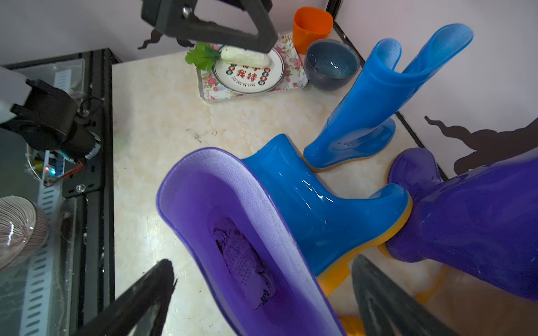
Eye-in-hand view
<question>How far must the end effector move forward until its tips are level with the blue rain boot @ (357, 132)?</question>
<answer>around 198 millimetres</answer>
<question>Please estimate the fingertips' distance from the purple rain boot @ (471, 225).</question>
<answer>around 297 millimetres</answer>
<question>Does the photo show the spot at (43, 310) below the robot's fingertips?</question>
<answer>yes</answer>
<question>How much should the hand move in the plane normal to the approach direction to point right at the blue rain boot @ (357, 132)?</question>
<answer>135 millimetres to the right, then 2 millimetres up</answer>
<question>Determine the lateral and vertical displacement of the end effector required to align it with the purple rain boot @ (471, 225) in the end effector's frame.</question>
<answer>260 millimetres to the right, then 84 millimetres down</answer>
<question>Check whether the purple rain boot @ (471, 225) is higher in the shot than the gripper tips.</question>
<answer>yes</answer>
